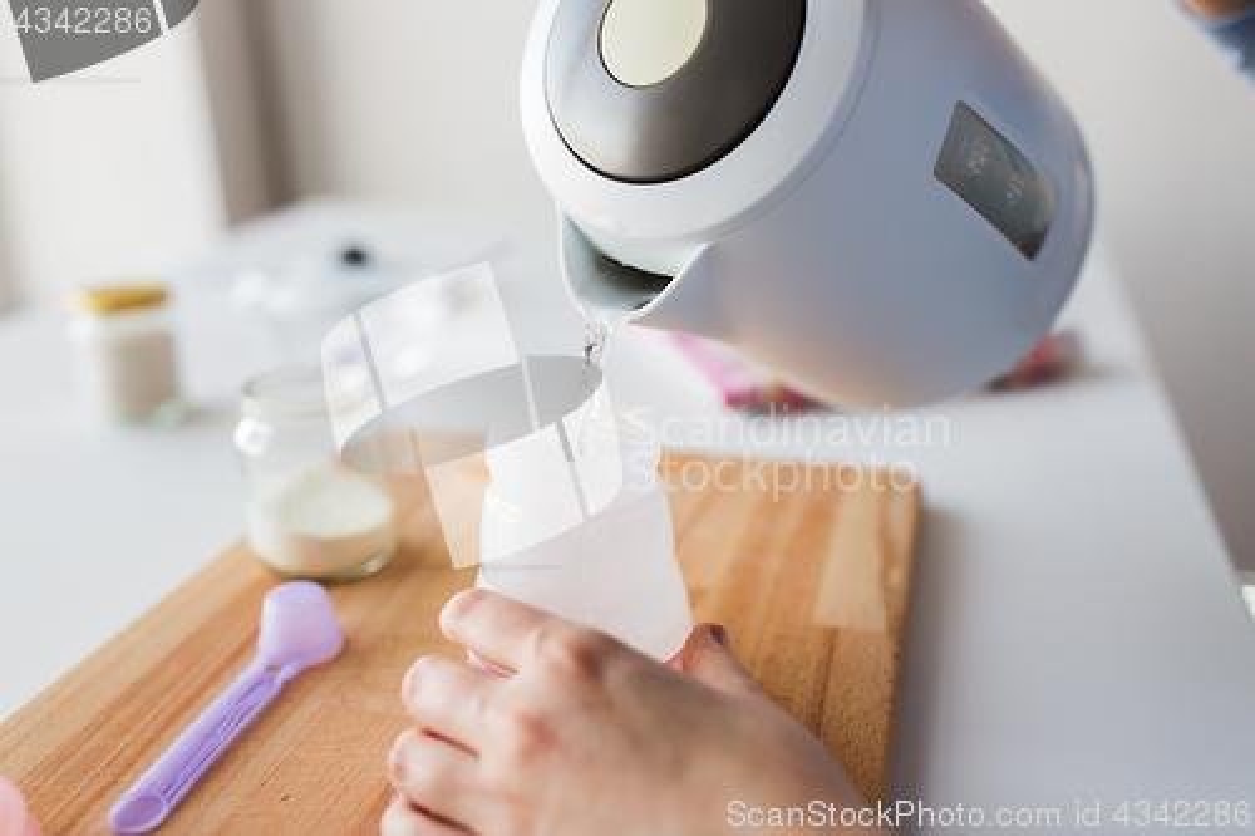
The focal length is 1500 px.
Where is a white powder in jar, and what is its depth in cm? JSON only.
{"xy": [320, 523], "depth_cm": 71.2}
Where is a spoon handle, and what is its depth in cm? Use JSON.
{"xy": [197, 749], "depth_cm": 58.3}
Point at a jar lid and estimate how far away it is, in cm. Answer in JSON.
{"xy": [119, 300], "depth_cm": 87.4}
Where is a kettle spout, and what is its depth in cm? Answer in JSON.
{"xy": [641, 284], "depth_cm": 60.3}
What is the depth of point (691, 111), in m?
0.53
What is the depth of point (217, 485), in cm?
83.9
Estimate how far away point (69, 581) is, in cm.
72.9
